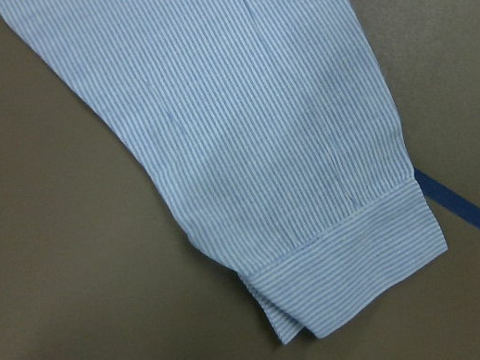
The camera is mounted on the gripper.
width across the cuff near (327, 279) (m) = 0.041
